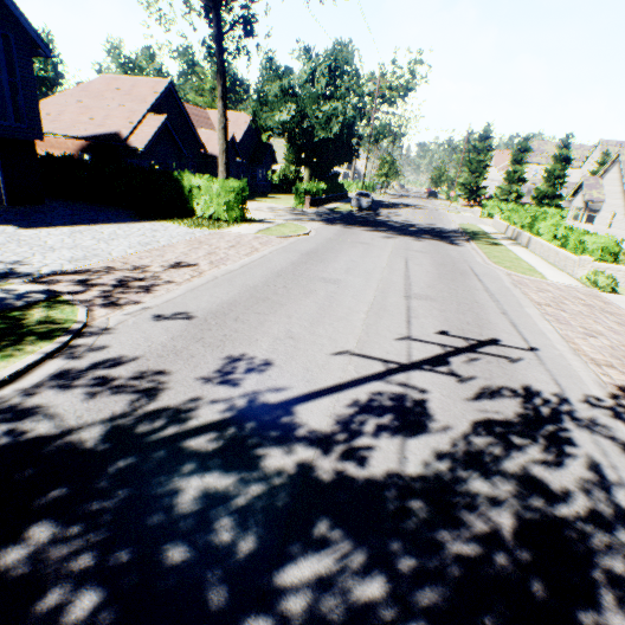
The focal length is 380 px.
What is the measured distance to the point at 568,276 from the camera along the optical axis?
16.5 m

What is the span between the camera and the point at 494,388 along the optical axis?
21.5ft

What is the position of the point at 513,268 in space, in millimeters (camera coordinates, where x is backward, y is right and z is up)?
(-16833, 8842, 1937)

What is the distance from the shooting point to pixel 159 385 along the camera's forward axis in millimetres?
5574

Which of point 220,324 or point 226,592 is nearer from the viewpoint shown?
point 226,592

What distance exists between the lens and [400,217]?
34504mm

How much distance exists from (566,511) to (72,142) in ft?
101

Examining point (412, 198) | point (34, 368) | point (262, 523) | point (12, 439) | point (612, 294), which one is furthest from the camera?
point (412, 198)

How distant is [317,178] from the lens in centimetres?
4915

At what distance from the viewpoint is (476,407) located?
592cm

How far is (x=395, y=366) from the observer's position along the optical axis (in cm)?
695

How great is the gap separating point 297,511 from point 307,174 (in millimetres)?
40820

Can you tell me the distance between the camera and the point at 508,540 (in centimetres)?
372

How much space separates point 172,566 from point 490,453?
395cm

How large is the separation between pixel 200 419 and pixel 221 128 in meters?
18.4

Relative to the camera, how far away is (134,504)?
3617 mm

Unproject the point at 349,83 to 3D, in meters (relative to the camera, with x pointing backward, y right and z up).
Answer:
(-39.49, 3.79, 23.34)

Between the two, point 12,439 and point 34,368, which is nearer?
point 12,439

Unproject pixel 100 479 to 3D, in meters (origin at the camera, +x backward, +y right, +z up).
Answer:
(-3.85, -2.20, -1.74)

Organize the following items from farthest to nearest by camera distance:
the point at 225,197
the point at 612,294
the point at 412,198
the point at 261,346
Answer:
the point at 412,198 > the point at 225,197 > the point at 612,294 > the point at 261,346

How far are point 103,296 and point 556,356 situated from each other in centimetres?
1005

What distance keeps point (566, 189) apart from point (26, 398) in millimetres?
88097

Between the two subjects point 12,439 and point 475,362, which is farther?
point 475,362
